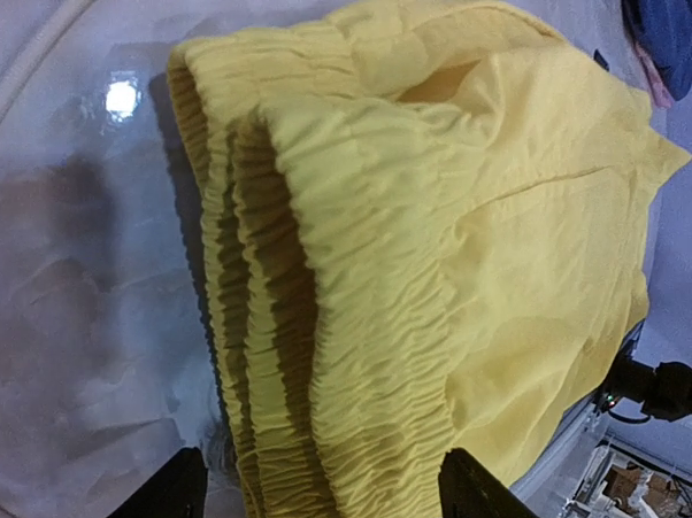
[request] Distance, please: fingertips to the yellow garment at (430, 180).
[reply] about 7.6 cm
